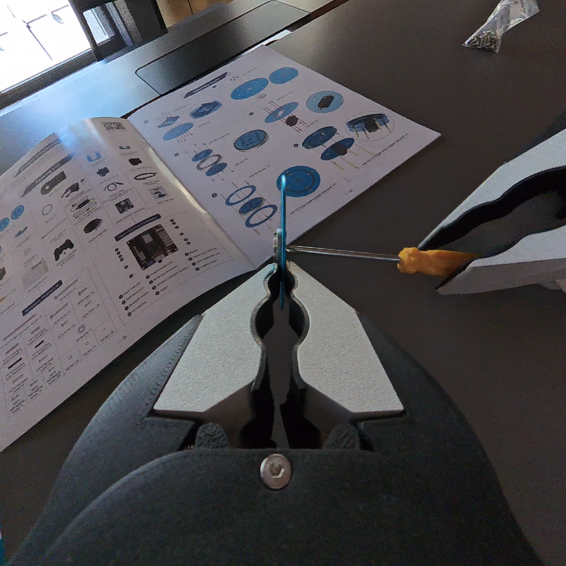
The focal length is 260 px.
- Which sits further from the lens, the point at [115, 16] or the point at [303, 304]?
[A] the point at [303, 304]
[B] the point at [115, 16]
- B
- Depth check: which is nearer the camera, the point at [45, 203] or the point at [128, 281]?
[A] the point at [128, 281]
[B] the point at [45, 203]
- A
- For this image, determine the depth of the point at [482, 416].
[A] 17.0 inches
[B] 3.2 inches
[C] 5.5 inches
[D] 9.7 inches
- C
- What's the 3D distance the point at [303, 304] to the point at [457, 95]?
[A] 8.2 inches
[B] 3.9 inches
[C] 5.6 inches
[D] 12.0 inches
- D
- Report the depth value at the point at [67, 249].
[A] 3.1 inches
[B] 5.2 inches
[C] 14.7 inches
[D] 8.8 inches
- D
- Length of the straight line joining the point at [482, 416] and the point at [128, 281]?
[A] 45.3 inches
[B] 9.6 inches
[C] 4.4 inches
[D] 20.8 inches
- B
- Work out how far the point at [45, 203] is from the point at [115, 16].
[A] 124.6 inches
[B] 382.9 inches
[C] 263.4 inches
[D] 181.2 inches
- A
